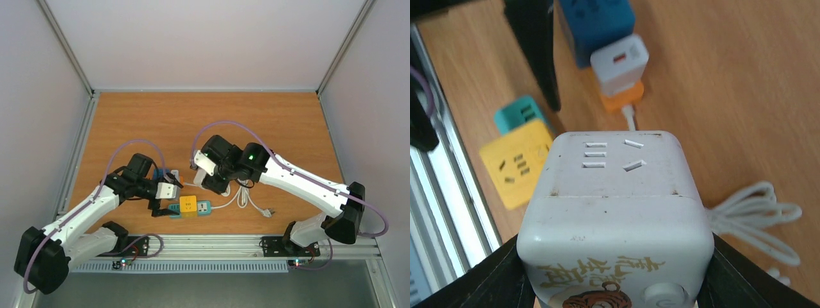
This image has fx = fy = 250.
<question>Which ways, and how much each, should the gripper shift so its fingertips land on the white charger seen at column 618, row 61? Roughly is fine.</question>
<answer>right 0 inches, then up 2 inches, then forward 7 inches</answer>
<question>Report fingertip-to-white cube adapter seen at column 613, row 212 range. Roughly is fine.</question>
<answer>1 inch</answer>
<question>In which lateral direction, left or right, does the blue block seen at column 596, row 29 sit relative to the gripper?</question>
<answer>left</answer>
<question>which way in the cam pic up or down so the jaws face the blue block seen at column 596, row 29</question>
<answer>up</answer>
